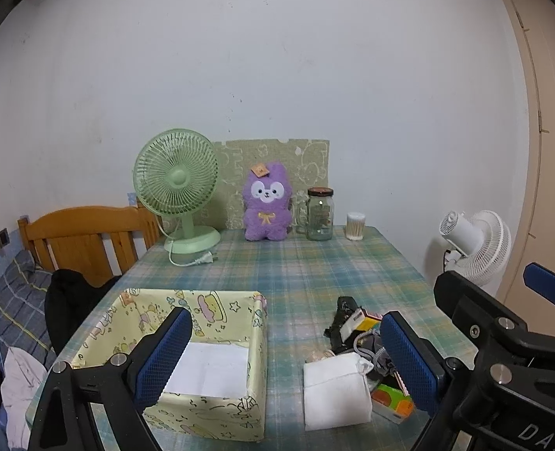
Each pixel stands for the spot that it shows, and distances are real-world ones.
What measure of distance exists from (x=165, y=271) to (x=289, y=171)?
0.46 m

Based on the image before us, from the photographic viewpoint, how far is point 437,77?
609 mm

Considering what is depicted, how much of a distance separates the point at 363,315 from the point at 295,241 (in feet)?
1.37

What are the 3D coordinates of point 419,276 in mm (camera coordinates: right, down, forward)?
(322, 111, 469)

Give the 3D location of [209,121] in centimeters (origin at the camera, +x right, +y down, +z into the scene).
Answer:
(-20.9, -32.3, 66.9)

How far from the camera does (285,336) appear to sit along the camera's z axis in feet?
1.09

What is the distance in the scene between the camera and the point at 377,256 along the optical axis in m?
0.57

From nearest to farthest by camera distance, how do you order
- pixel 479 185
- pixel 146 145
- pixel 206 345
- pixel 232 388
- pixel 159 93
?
pixel 232 388
pixel 206 345
pixel 146 145
pixel 159 93
pixel 479 185

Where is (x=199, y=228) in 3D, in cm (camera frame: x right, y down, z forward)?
(-24.7, 0.6, 73.5)

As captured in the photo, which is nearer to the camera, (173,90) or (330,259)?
(330,259)

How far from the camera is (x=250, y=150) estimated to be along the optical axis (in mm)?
707

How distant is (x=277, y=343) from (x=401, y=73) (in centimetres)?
86.6

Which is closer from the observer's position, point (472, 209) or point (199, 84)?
point (199, 84)

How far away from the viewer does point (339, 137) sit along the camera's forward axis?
27.38 inches

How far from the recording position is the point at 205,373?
0.26m

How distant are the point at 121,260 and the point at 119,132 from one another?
47.8cm

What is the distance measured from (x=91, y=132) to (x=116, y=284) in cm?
60.5

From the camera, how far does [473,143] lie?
0.68 m

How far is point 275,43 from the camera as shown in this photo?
0.59 meters

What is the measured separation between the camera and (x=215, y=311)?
28.3 cm

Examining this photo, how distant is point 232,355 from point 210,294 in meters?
0.09

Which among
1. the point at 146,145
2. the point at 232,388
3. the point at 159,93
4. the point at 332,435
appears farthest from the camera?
the point at 159,93

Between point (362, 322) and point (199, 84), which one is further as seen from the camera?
point (199, 84)
